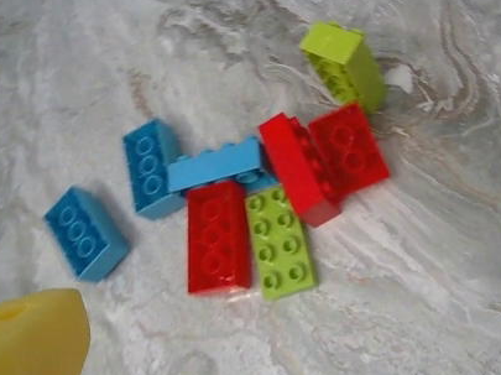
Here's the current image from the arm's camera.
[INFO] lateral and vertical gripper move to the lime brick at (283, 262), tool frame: left 0.010 m and down 0.118 m
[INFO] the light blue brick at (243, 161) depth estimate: 0.290 m
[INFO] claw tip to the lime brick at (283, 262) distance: 0.189 m
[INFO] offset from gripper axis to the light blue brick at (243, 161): left 0.035 m and down 0.072 m
